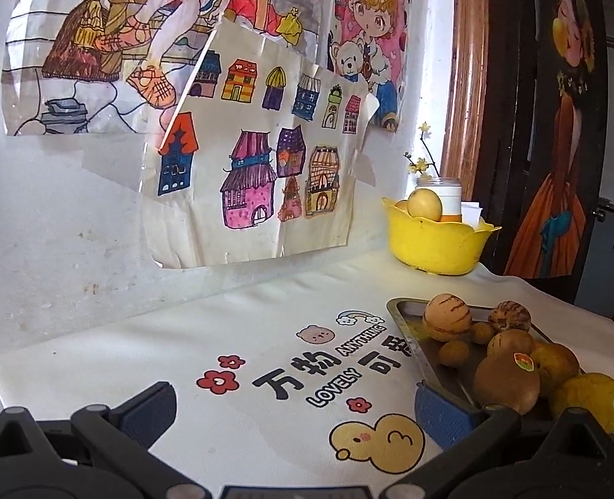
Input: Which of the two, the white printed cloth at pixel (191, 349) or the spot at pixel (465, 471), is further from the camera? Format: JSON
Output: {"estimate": "white printed cloth at pixel (191, 349)"}
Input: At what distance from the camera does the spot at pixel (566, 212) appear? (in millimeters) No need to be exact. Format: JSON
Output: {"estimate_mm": 1088}
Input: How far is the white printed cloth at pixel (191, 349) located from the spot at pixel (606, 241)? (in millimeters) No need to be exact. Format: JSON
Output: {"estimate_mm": 1951}
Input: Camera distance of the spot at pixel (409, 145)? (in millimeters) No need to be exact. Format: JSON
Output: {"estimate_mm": 709}
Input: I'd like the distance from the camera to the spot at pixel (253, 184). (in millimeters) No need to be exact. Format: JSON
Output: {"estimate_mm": 426}
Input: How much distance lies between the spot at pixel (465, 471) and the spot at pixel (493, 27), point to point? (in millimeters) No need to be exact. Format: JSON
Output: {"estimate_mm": 881}
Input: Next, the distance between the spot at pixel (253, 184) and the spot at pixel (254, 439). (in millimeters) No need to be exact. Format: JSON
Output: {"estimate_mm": 291}
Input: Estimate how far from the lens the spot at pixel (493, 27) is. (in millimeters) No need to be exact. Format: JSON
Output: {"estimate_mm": 643}
